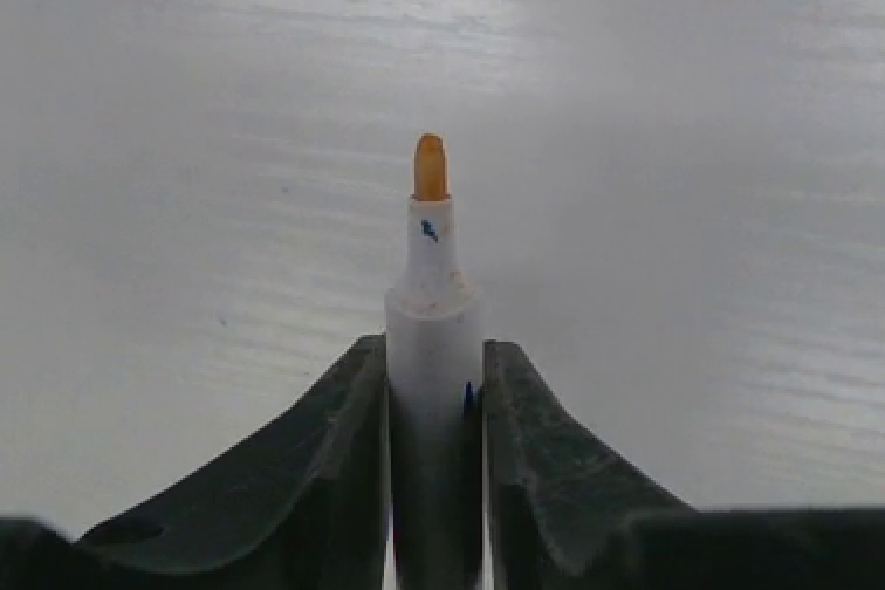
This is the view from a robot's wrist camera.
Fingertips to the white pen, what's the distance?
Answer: approximately 2.7 cm
